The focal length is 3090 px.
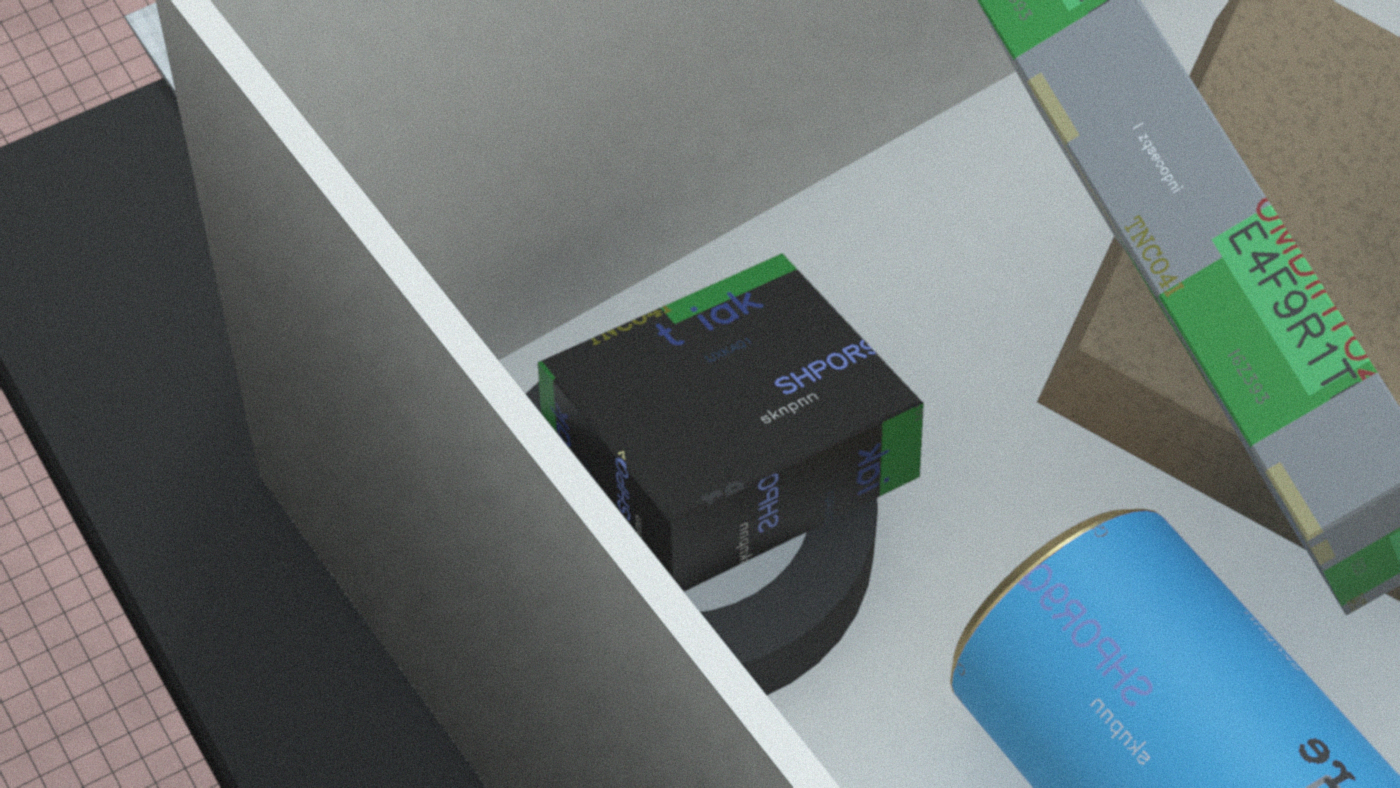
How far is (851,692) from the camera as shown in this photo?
33.96 inches

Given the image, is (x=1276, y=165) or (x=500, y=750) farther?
(x=1276, y=165)

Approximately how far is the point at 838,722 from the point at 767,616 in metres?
0.04

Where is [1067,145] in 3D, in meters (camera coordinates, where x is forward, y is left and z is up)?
(0.785, -0.093, 0.063)

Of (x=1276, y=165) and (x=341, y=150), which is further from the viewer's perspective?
(x=1276, y=165)

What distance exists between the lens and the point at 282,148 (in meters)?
0.70

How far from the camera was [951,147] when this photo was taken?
0.97 m

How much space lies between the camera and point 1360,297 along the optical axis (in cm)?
85.3

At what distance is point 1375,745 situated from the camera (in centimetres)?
85.4

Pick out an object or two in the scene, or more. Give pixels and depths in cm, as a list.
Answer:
- box (734, 419): 83.6 cm

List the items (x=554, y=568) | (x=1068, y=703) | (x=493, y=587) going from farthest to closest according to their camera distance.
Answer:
(x=1068, y=703) > (x=493, y=587) > (x=554, y=568)

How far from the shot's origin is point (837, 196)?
96.0 centimetres

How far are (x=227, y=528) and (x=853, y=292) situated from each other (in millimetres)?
201

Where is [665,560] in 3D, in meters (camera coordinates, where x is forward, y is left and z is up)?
(0.827, 0.009, -0.045)

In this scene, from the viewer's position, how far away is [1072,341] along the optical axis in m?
0.84

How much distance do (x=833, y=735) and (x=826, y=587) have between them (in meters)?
0.04

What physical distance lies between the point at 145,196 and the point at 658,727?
1.203 ft

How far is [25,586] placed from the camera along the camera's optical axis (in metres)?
1.98
